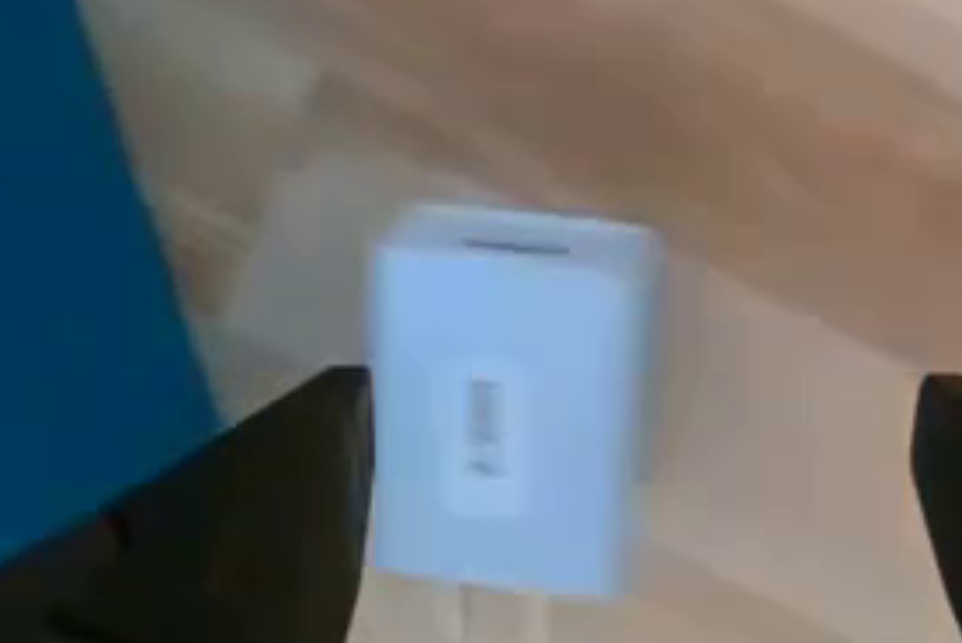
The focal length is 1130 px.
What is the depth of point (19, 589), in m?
0.064
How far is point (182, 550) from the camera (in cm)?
6.9
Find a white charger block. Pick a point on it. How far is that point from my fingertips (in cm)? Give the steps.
Where the fingertips would meet: at (650, 417), depth ≈ 10.9 cm
White charger block: at (515, 293), depth ≈ 13.6 cm
Ahead = object depth - fingertip depth = 13.6 - 10.9 = 2.7 cm
Right of the fingertips ≈ -1.4 cm
Down from the fingertips ≈ -1.0 cm
Straight-line distance = √(ahead² + right² + down²) = √(2.7² + (-1.4)² + (-1.0)²) = 3.2 cm
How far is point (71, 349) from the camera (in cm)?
13.8
